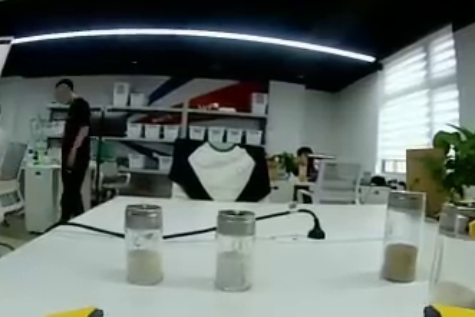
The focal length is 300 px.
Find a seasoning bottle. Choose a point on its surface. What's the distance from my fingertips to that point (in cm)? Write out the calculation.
Where the fingertips would meet: pixel (261, 295), depth ≈ 12.4 cm
Seasoning bottle: pixel (236, 225), depth ≈ 31.9 cm
Ahead = object depth - fingertip depth = 31.9 - 12.4 = 19.5 cm
Right of the fingertips ≈ -3.1 cm
Down from the fingertips ≈ -0.1 cm
Straight-line distance = √(ahead² + right² + down²) = √(19.5² + (-3.1)² + (-0.1)²) = 19.7 cm
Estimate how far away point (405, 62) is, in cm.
348.9
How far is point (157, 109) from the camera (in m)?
4.70
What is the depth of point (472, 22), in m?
2.20
